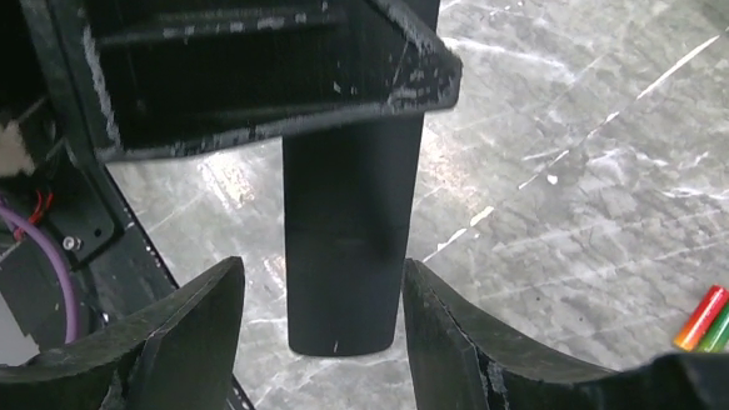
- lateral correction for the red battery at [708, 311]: Right
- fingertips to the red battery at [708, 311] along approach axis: 6 centimetres
